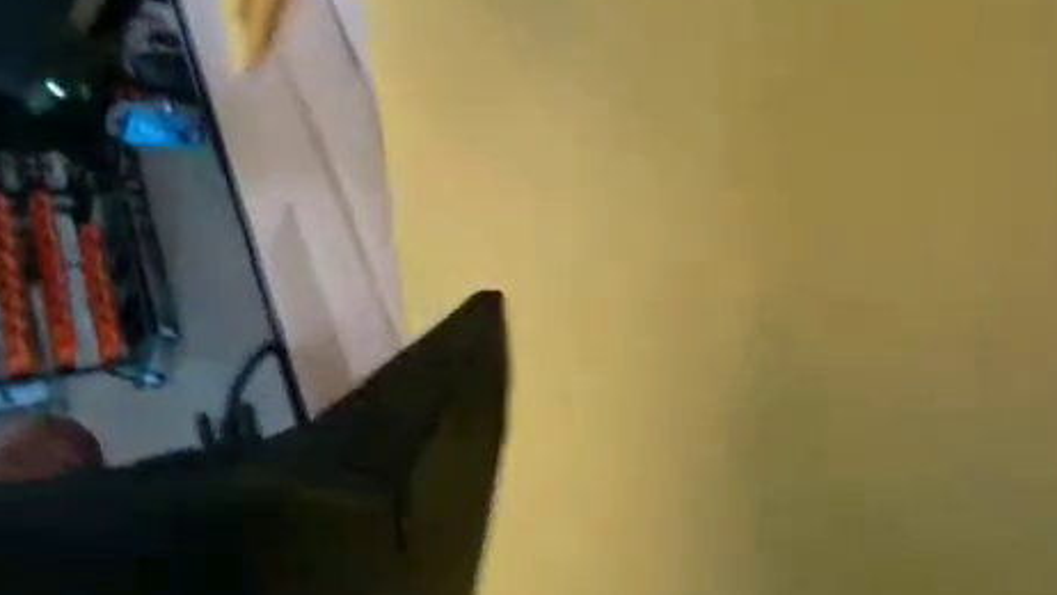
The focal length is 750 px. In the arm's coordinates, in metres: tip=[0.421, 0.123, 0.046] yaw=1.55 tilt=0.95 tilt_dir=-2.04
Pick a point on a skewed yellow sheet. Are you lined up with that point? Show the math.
Skewed yellow sheet: at (742, 131)
Spot straight below the gripper: (826, 301)
Gap right in the picture ~ -0.018 m
Gap up in the picture ~ 0.034 m
Picture right, in the arm's axes = (cos(yaw), sin(yaw)) = (cos(1.55), sin(1.55)) = (0.021, 1.000)
Picture up, in the arm's axes = (-sin(yaw), cos(yaw)) = (-1.000, 0.021)
Move = gap right * picture right + gap up * picture up = -0.018 * (0.021, 1.000) + 0.034 * (-1.000, 0.021) = (-0.034, -0.017) m
Target = tip + move = (0.421, 0.123) + (-0.034, -0.017) = (0.387, 0.106) m
Distance to move = sqrt((-0.034)**2 + (-0.017)**2) = 0.038 m
Lined up (within 0.02 m)? 0.038 >= 0.02, so no
